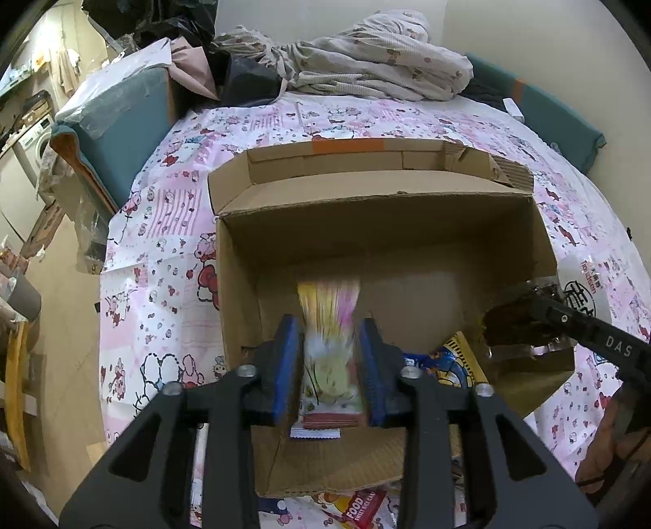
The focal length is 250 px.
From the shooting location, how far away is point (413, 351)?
0.22 m

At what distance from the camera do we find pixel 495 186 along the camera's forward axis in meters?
0.20

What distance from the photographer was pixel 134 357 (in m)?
0.21

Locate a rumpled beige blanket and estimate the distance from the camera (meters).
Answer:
(366, 65), 0.665 meters

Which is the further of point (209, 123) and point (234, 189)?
point (209, 123)

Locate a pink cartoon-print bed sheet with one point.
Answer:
[163,252]

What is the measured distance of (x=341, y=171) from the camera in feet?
1.05

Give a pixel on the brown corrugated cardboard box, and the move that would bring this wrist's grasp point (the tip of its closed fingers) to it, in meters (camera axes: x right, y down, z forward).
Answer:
[407, 191], offset (0.057, -0.083, 0.035)

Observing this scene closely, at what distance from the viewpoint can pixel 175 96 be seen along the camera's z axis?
1.834 ft

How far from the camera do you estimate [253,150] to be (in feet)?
0.96

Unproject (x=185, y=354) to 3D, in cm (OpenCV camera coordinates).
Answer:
(-15.3, 10.1, 22.6)

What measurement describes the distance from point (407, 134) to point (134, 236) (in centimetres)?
58.6

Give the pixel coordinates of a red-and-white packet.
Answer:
(362, 509)

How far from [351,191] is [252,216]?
7.0cm

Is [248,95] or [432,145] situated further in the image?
[248,95]

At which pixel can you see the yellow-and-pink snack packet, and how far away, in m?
(330,350), 0.108 m

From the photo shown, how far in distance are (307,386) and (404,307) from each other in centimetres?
16.2

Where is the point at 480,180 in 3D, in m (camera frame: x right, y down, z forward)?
(0.161, -0.084, 0.219)

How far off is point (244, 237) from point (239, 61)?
760 millimetres

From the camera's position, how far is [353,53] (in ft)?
2.18

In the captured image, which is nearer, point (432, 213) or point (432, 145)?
point (432, 213)

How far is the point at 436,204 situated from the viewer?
0.18m
